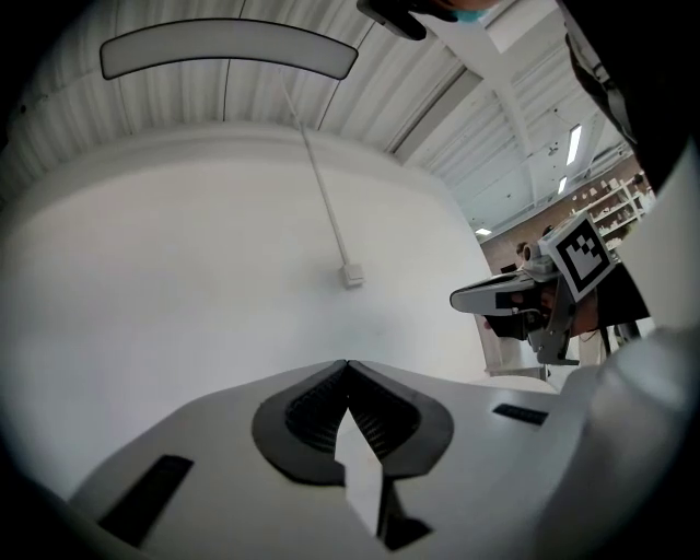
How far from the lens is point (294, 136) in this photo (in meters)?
0.79

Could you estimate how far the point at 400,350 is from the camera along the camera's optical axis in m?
0.66

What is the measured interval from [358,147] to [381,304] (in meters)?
1.19

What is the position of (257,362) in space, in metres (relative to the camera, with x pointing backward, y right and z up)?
(-0.421, -0.256, -0.236)

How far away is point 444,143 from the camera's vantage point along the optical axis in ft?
3.99

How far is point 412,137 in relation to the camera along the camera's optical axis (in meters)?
1.07

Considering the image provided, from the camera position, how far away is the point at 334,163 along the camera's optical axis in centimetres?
84.8

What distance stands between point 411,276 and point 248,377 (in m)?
0.82

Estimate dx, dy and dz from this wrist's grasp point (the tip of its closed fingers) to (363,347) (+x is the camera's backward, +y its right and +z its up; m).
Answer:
(-0.475, 0.060, -0.190)

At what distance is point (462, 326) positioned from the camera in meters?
0.93

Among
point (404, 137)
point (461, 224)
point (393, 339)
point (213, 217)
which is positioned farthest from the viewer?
point (461, 224)

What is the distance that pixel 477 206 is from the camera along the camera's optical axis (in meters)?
2.56

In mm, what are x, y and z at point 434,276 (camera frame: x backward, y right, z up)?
(-932, 547, 36)

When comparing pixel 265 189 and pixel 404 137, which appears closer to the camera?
pixel 265 189

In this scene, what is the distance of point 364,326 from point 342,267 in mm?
240

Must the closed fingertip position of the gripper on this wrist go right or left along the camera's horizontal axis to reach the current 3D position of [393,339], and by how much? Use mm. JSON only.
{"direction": "right", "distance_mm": 193}

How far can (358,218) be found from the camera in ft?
2.56

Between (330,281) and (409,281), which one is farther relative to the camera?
(409,281)

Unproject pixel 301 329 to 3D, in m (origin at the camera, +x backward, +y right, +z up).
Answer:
(-0.508, -0.141, -0.154)

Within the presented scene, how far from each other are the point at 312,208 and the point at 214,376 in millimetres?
707

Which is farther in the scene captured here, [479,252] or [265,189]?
[479,252]

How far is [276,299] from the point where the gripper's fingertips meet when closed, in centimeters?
45.4

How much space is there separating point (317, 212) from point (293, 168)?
11.47 inches

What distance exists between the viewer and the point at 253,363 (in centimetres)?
41.4

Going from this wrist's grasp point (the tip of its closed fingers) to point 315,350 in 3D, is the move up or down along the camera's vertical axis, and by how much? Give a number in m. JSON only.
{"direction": "down", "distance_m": 0.170}

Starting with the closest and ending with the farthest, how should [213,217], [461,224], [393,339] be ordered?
[213,217] < [393,339] < [461,224]

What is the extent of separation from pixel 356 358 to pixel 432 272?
703mm
